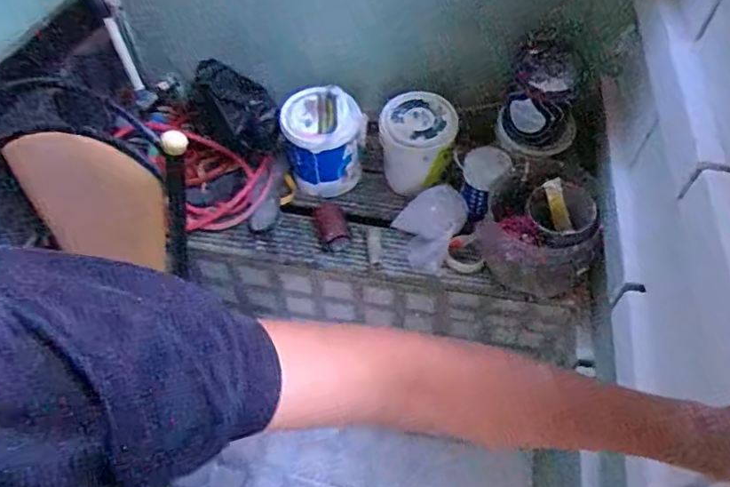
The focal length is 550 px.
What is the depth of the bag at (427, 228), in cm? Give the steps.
Edge pixels: (454, 188), (411, 265)
Physical size ≈ 20.8 cm
Size in the image = √((454 - 411)² + (265 - 188)²) = 88 px
Distance from the camera = focal length × physical size / size in the image = 550 × 20.8 / 88 = 130.0 cm
